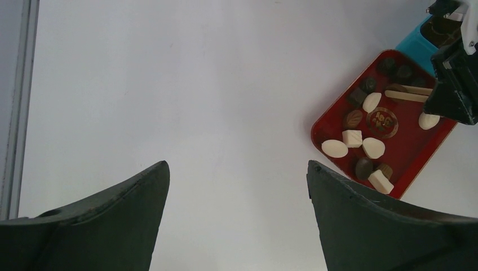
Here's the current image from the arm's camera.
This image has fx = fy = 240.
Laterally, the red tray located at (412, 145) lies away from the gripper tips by 29 cm right.
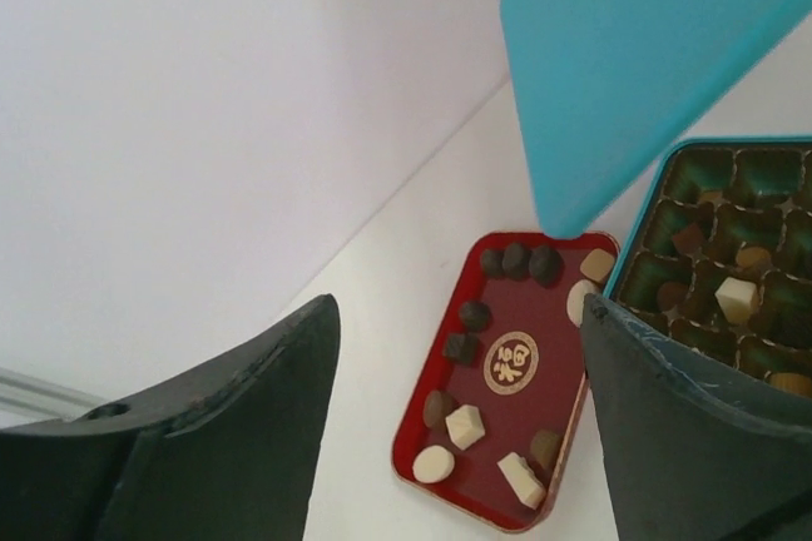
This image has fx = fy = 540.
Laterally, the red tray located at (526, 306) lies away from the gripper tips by 6 cm right.
